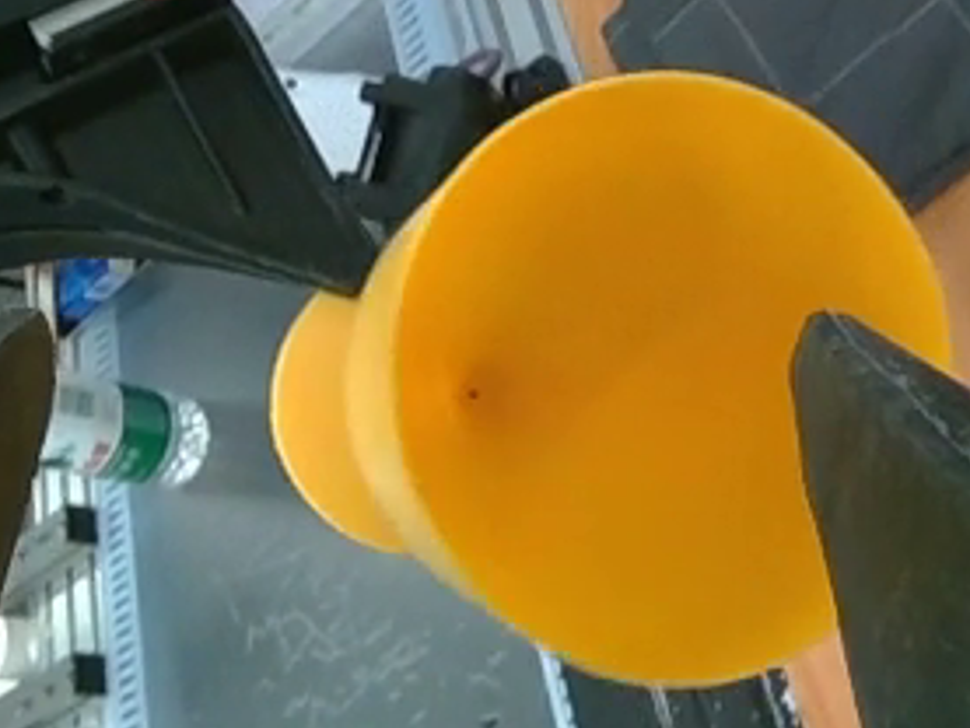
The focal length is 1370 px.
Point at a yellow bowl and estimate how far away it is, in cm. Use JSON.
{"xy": [576, 330], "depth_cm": 20.9}
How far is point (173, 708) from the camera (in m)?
0.874
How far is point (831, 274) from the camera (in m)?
0.202
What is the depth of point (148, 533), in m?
0.950
